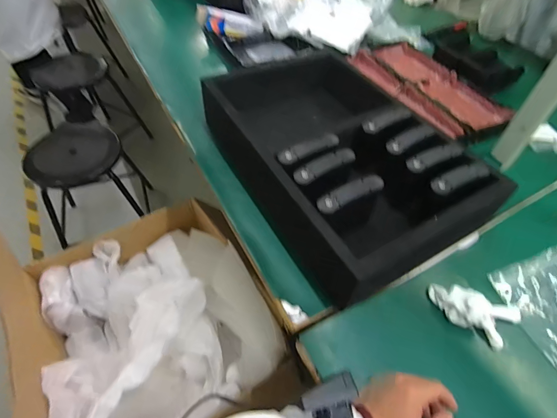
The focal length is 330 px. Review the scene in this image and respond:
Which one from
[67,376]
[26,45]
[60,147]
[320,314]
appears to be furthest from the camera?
[26,45]

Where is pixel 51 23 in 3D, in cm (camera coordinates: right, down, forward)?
(-115.4, -94.4, 168.2)

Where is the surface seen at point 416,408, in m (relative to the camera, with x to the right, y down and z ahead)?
(0.166, 0.241, 0.390)

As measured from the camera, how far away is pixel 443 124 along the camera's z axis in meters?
0.85

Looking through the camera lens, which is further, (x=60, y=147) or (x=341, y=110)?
(x=60, y=147)

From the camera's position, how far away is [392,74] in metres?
0.98

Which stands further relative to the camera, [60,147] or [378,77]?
[60,147]

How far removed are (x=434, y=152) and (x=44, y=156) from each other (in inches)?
50.70

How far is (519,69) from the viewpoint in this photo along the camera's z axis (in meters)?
0.99

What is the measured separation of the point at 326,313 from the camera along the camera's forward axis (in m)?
0.52

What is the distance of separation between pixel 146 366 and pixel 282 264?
0.35 metres

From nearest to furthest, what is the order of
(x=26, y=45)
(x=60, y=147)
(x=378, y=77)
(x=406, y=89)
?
(x=406, y=89) → (x=378, y=77) → (x=60, y=147) → (x=26, y=45)

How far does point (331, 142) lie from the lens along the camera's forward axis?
1.974 ft

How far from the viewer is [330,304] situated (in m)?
0.53

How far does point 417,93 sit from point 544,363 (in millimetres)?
721

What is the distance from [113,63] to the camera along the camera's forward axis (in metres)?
2.37

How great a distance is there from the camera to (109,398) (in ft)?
1.96

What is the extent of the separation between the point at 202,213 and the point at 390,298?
71.9 centimetres

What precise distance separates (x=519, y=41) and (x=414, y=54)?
554 mm

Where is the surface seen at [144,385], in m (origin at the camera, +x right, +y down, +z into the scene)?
(-0.324, 0.427, 0.795)

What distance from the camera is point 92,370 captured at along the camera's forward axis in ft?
2.76

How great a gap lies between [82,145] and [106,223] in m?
0.59
